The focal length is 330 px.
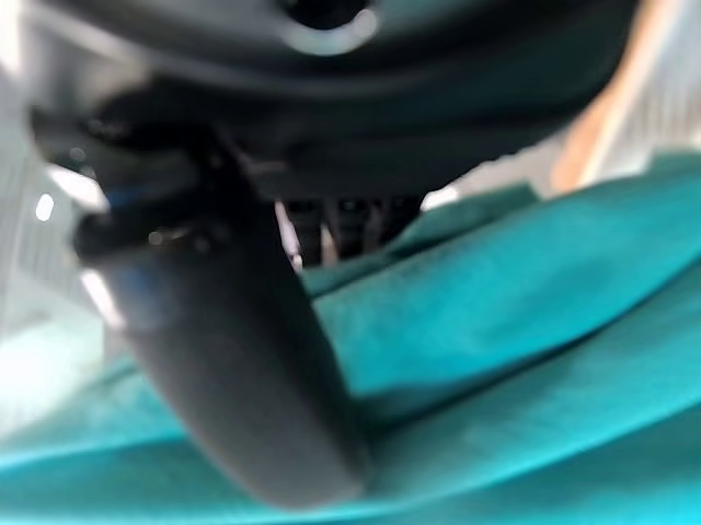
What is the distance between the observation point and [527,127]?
0.202 ft

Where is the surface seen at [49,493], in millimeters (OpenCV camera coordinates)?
(-71, 52, 77)

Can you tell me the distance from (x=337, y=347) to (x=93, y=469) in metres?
0.066

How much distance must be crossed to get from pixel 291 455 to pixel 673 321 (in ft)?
0.292

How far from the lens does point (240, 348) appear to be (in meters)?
0.053

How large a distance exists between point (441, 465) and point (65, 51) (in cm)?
9.9

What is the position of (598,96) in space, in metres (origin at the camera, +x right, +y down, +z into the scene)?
(0.044, -0.031, 0.058)

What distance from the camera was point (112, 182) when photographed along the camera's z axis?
1.97 inches

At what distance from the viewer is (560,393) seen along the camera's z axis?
77 mm

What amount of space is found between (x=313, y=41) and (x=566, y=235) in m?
0.071

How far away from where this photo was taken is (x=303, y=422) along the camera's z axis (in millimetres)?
62

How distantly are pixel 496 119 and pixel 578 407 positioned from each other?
65 millimetres

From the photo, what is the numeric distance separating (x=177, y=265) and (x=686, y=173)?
112 mm

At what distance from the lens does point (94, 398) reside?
87mm

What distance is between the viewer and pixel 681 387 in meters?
0.072

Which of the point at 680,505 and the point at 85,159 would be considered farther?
the point at 680,505

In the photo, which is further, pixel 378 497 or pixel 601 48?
pixel 378 497

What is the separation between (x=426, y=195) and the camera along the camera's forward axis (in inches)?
3.16

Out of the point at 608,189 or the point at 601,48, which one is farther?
the point at 608,189

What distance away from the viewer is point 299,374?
59 mm

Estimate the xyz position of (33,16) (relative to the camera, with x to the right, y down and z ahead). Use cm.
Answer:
(-3.9, -3.2, 4.0)
